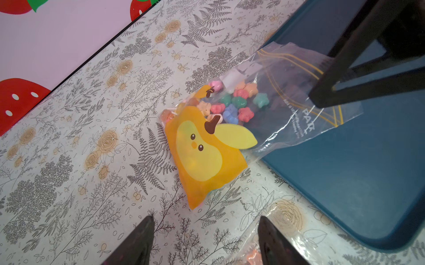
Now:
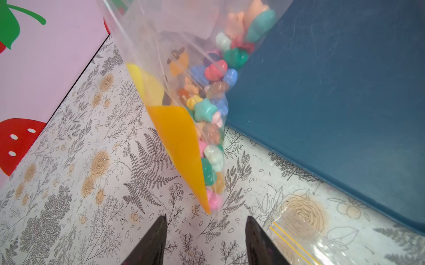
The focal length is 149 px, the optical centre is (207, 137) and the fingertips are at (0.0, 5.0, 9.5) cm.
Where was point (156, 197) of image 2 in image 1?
[160, 182]
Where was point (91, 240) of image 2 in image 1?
[89, 211]
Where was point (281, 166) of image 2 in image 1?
[275, 174]
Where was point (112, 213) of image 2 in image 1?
[114, 190]
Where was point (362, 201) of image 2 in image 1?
[325, 213]
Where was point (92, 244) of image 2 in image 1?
[89, 215]
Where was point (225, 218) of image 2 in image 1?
[222, 209]
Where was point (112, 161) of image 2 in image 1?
[120, 142]
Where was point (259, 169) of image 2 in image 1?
[257, 173]
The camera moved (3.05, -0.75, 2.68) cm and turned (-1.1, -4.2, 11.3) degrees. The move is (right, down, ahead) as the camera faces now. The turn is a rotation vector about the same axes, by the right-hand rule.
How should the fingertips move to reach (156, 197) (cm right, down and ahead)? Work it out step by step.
In image 1: (160, 182)
Lens distortion: small
Without the rotation = (160, 182) rotated by (1.1, 4.2, -11.3) degrees = (181, 185)
Shift in x = 181 - 156 = 25 px
Pixels from centre = 181 - 207 = -26 px
Depth = (focal length * move right - pixels from centre * move ahead) / shift = (149 * 3.05 - (-26) * 2.68) / 25 = (454.45 - (-69.68)) / 25 = 524.13 / 25 = 21.0 cm
Right of the camera ≈ -7.2 cm
Down from the camera ≈ 8.0 cm
From the fingertips = (right, down, depth) - fingertips = (-7.2, 8.0, 21.0) - (0.0, 5.0, 9.5) = (-7.2, 3.0, 11.5) cm
Would the fingertips close on that exact spot? no
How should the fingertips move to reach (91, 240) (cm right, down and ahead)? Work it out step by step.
In image 1: (89, 211)
Lens distortion: small
Without the rotation = (89, 211) rotated by (1.1, 4.2, -11.3) degrees = (122, 223)
Shift in x = 122 - 91 = 31 px
Pixels from centre = 122 - 207 = -85 px
Depth = (focal length * move right - pixels from centre * move ahead) / shift = (149 * 3.05 - (-85) * 2.68) / 31 = (454.45 - (-227.8)) / 31 = 682.25 / 31 = 22.0 cm
Right of the camera ≈ -17.2 cm
Down from the camera ≈ 14.3 cm
From the fingertips = (right, down, depth) - fingertips = (-17.2, 14.3, 22.0) - (0.0, 5.0, 9.5) = (-17.2, 9.3, 12.5) cm
Would the fingertips close on that exact spot? no
